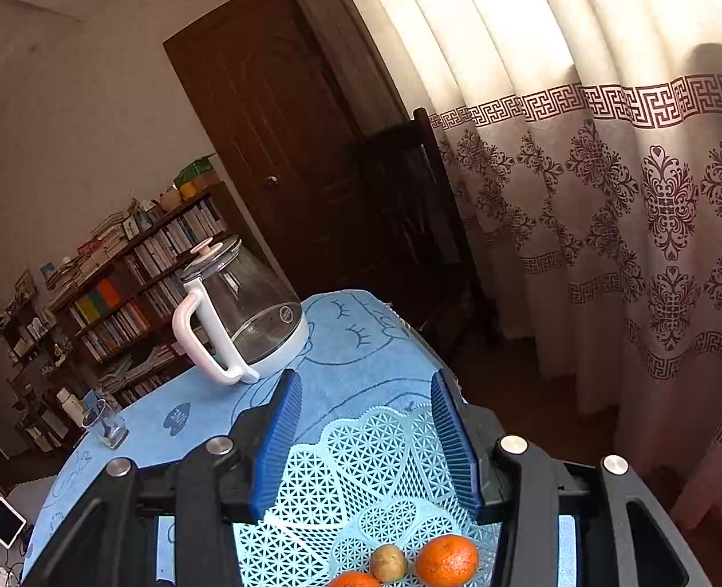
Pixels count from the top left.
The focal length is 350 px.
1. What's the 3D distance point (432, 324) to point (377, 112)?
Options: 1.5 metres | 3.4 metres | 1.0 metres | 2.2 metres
1.0 metres
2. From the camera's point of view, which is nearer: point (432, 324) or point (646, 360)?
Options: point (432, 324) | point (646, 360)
point (646, 360)
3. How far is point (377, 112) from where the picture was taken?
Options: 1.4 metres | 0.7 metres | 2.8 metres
1.4 metres
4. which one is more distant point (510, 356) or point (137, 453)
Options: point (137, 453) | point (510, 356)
point (510, 356)
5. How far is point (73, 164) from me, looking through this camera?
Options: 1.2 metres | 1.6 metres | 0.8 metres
1.6 metres
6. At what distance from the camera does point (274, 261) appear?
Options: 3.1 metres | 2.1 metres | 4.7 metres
2.1 metres
